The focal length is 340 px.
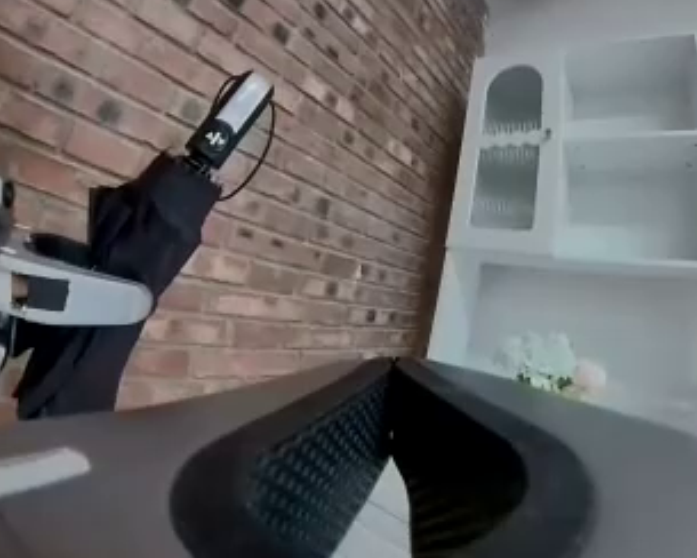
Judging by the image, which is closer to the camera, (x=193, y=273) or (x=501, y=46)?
(x=193, y=273)

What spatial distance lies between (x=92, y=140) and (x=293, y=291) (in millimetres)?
457

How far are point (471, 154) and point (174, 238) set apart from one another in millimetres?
880

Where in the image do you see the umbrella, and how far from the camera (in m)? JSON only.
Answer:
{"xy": [154, 220], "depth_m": 0.223}

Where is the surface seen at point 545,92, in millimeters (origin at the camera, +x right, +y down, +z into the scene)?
(538, -493, 755)

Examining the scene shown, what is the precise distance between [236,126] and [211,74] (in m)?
0.368

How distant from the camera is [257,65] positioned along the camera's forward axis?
55.3 cm

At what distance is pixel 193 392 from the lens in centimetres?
61.1

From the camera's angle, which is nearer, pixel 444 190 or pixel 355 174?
pixel 355 174

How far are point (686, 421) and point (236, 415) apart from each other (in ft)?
3.881

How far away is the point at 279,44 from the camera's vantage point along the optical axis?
57.2 centimetres

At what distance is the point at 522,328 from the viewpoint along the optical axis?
102.9 centimetres

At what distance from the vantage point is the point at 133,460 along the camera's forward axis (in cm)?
6.1

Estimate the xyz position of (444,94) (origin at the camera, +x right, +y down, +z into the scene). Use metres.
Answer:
(0.324, -0.624, 1.035)

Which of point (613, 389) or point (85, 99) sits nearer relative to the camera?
point (85, 99)

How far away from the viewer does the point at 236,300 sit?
643 mm

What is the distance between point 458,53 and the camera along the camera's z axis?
3.481ft

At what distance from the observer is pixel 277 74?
23.20 inches
